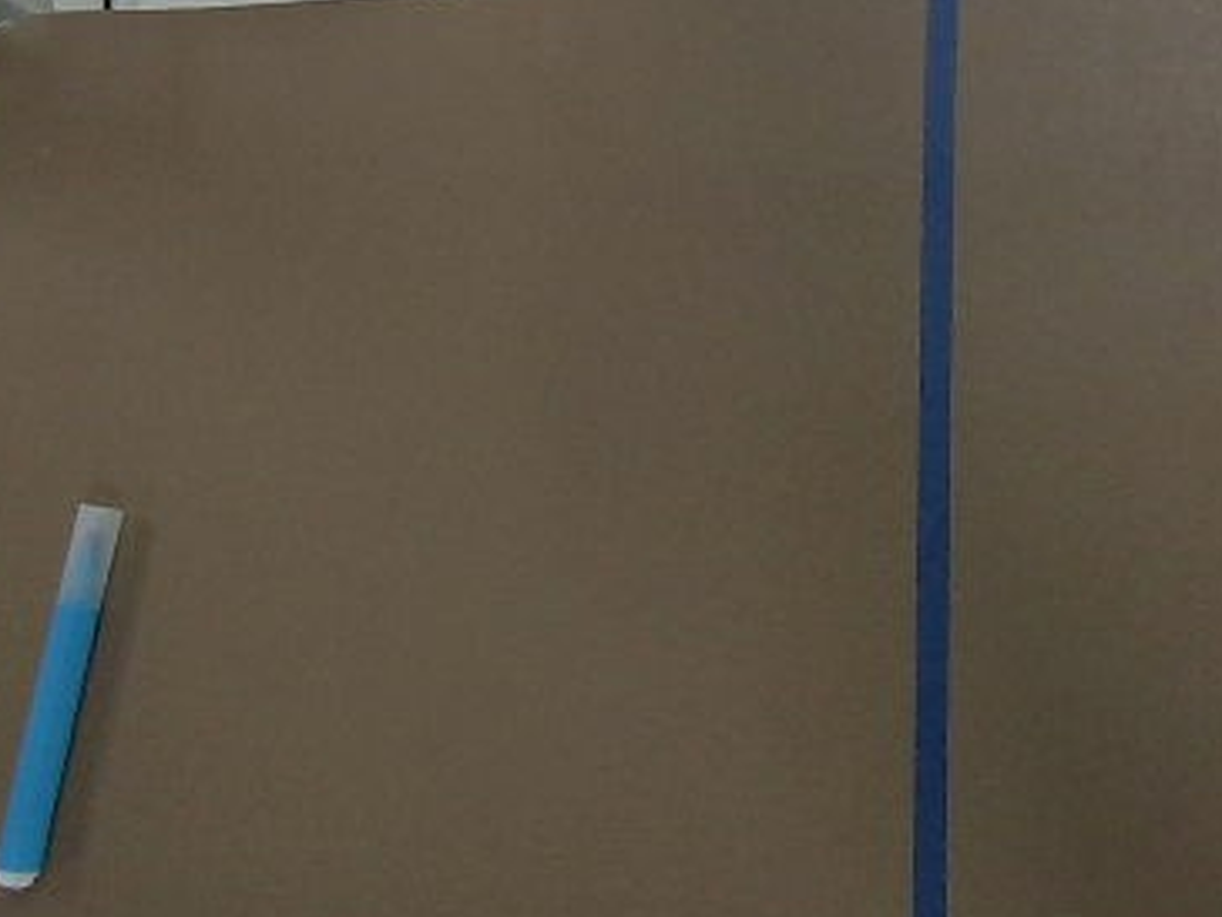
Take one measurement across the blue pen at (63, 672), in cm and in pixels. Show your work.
Actual size ≈ 13.2 cm
Edge pixels: (13, 887), (102, 507)
Apparent size = sqrt((102 - 13)^2 + (887 - 507)^2) = 390 px
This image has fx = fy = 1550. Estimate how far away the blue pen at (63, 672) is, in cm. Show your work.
Distance from the camera = focal length * actual size / apparent size = 1550 * 13.2 / 390 = 52.5 cm
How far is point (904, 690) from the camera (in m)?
0.478
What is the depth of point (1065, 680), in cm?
46.7
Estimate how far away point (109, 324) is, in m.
0.574
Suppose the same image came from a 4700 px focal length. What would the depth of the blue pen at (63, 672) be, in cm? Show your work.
Distance from the camera = focal length * actual size / apparent size = 4700 * 13.2 / 390 = 159.1 cm
